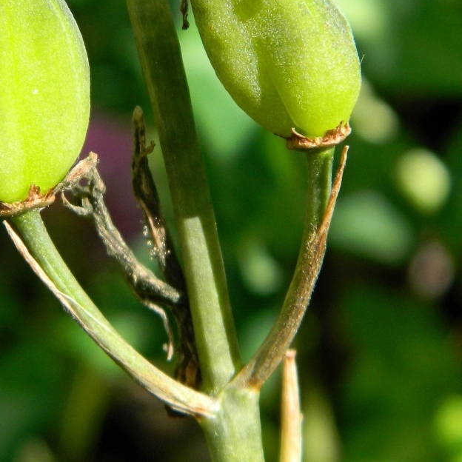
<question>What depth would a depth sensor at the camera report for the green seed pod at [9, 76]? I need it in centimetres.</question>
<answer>7.6 centimetres</answer>
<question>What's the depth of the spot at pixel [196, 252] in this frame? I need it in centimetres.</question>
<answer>8.1 centimetres</answer>
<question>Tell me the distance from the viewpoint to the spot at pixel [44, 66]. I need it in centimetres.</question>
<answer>7.6 centimetres</answer>
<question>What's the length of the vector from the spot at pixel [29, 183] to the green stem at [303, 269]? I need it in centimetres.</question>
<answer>1.7 centimetres</answer>
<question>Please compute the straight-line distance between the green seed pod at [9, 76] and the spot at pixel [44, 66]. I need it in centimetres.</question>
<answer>0.2 centimetres</answer>
